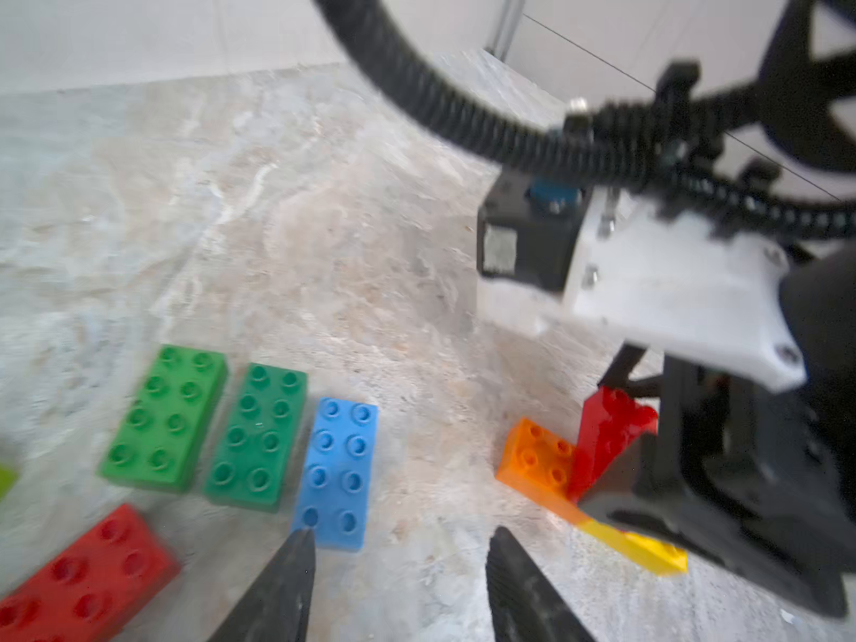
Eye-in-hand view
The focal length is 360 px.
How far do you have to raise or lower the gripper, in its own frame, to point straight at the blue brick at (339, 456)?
4 cm down
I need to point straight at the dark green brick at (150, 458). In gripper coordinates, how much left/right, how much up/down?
11 cm left / 2 cm down
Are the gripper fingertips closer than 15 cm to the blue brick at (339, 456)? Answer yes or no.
yes
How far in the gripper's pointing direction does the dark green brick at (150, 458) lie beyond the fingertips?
5 cm
